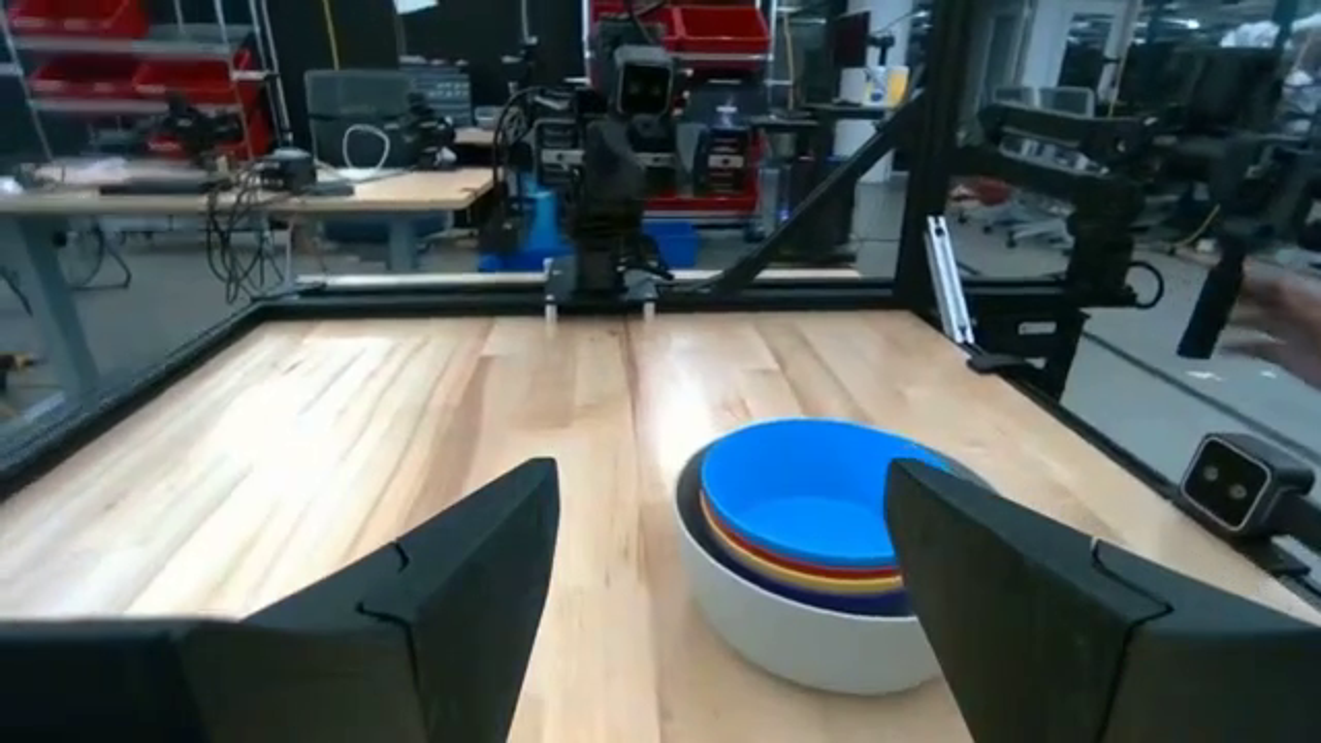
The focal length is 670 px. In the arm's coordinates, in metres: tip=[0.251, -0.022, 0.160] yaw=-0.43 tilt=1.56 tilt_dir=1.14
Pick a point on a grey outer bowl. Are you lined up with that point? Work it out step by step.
Grey outer bowl: pixel (795, 618)
Spot straight below the gripper: below the picture
Error right in the picture ≈ 0.043 m
Error up in the picture ≈ 0.111 m
Picture right, in the arm's axes = (cos(yaw), sin(yaw)) = (cos(-0.43), sin(-0.43)) = (0.909, -0.417)
Picture up, in the arm's axes = (-sin(yaw), cos(yaw)) = (0.417, 0.909)
Move = error right · picture right + error up · picture up = 0.043 · (0.909, -0.417) + 0.111 · (0.417, 0.909) = (0.085, 0.083) m
New position = tip + move = (0.251, -0.022) + (0.085, 0.083) = (0.336, 0.061) m
Distance to move = √(0.085² + 0.083²) = 0.119 m
Lined up (within 0.02 m)? 0.119 ≥ 0.02, so no
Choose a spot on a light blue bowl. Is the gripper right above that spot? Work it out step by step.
Light blue bowl: pixel (814, 486)
Spot straight below the gripper: below the picture
Error right in the picture ≈ 0.070 m
Error up in the picture ≈ 0.216 m
Picture right, in the arm's axes = (cos(yaw), sin(yaw)) = (cos(-0.43), sin(-0.43)) = (0.909, -0.417)
Picture up, in the arm's axes = (-sin(yaw), cos(yaw)) = (0.417, 0.909)
Move = error right · picture right + error up · picture up = 0.070 · (0.909, -0.417) + 0.216 · (0.417, 0.909) = (0.154, 0.167) m
New position = tip + move = (0.251, -0.022) + (0.154, 0.167) = (0.405, 0.145) m
Distance to move = √(0.154² + 0.167²) = 0.227 m
Lined up (within 0.02 m)? 0.227 ≥ 0.02, so no
